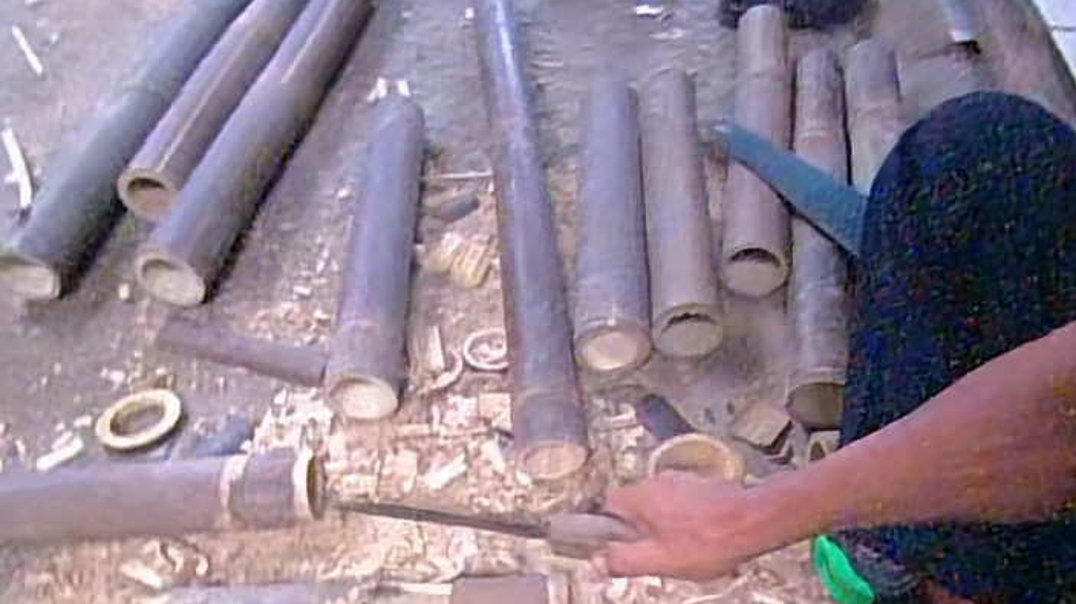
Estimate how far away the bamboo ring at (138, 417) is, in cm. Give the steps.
Edges: (95, 421), (183, 421)
Real size ≈ 8.5 cm
Size in pixels = 183 − 95 = 88 px
Focal length ≈ 890 px
Distance = focal length × real size / size in pixels = 890 × 8.5 / 88 = 86.0 cm
